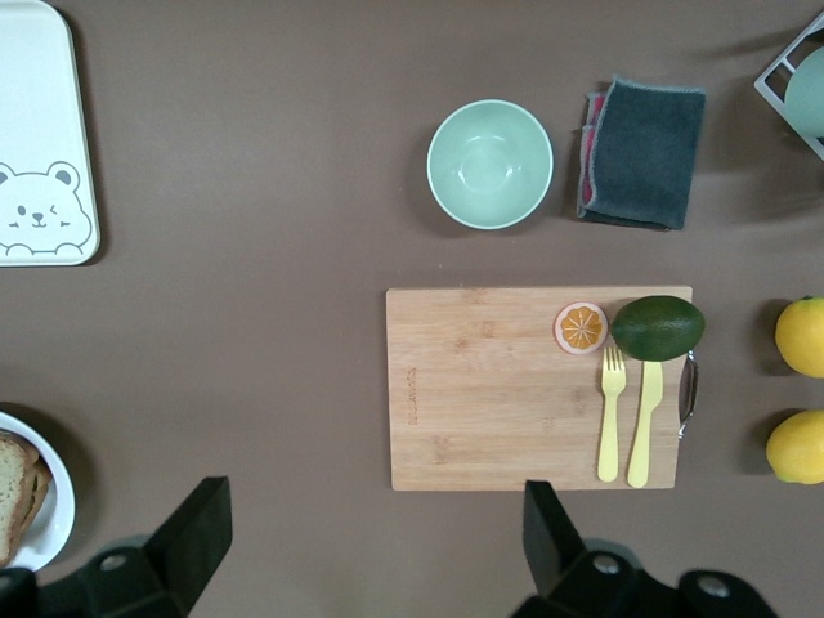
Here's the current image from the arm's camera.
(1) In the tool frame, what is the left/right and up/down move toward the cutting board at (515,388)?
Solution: 5.0 in to the right; 2.9 in down.
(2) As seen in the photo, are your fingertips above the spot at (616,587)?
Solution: Yes.
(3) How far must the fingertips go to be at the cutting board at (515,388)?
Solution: 16.4 in.
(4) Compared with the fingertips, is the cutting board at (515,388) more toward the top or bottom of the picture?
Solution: Top.
